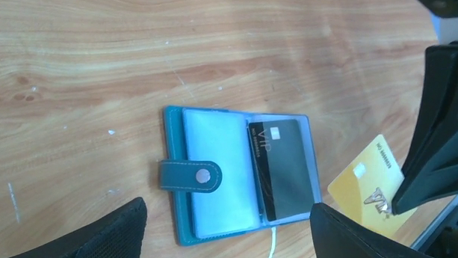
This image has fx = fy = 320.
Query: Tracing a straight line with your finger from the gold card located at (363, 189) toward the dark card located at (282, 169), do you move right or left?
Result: left
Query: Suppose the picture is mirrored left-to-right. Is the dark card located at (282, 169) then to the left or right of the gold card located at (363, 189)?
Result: right
